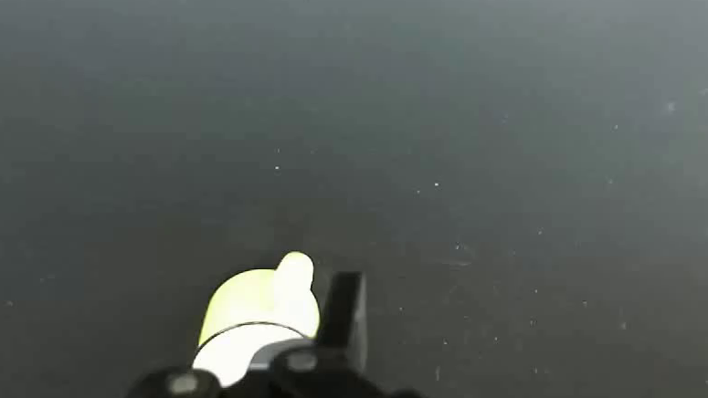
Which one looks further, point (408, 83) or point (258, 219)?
point (258, 219)

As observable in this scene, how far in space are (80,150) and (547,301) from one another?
0.387 m

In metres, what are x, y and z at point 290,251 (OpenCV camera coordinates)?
(-0.049, 0.041, 0.530)

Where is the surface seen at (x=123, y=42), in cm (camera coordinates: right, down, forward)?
(-14.8, -10.2, 45.9)

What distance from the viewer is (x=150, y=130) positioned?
0.484 meters

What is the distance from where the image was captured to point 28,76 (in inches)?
18.24

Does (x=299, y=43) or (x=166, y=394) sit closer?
(x=166, y=394)

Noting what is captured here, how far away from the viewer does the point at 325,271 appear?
0.540 meters

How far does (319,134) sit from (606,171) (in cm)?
23.1

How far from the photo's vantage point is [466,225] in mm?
534

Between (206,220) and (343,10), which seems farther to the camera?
(206,220)

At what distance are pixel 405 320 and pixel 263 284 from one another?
130 millimetres

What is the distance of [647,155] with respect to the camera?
523 millimetres

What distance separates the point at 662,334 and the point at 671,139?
197mm

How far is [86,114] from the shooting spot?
477 mm

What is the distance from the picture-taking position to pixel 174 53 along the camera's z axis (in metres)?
0.464

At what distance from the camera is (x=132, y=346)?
55.1 cm

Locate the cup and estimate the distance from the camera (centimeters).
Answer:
(252,301), 48.5 centimeters
